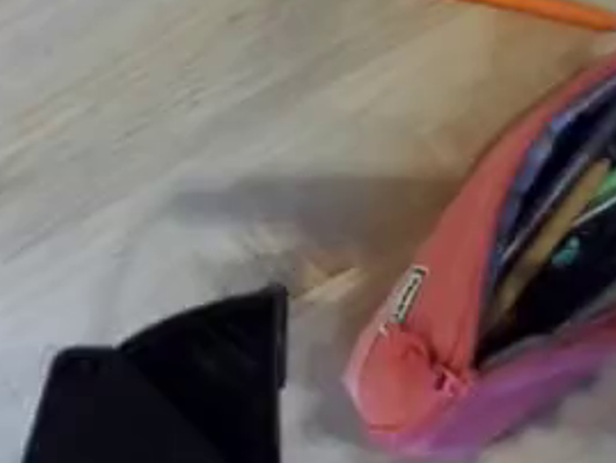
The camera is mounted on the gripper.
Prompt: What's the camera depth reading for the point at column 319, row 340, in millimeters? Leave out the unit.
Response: 435

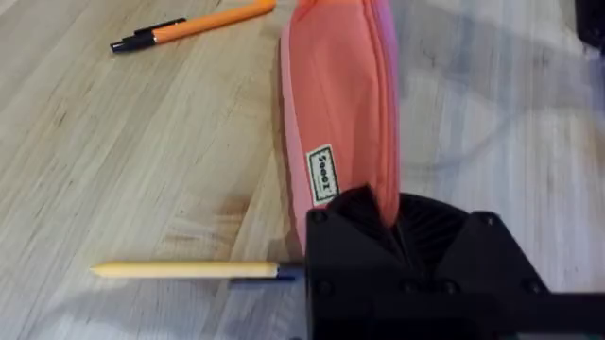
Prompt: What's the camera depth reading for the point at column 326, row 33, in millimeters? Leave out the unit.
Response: 226

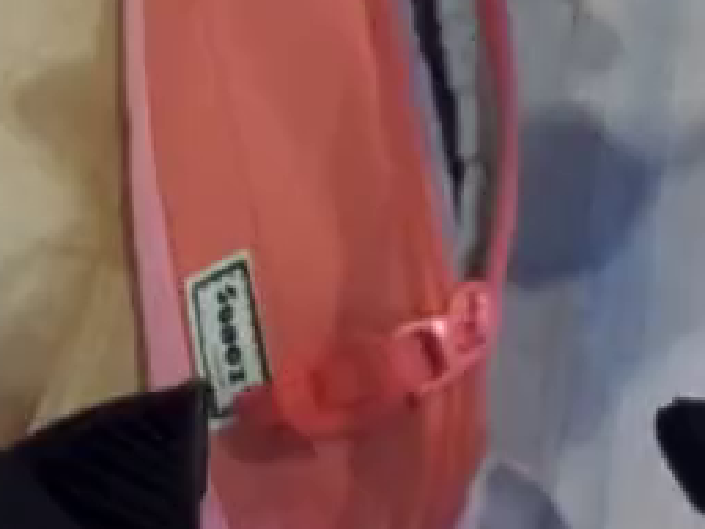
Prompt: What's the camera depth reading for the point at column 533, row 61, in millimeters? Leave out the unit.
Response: 346

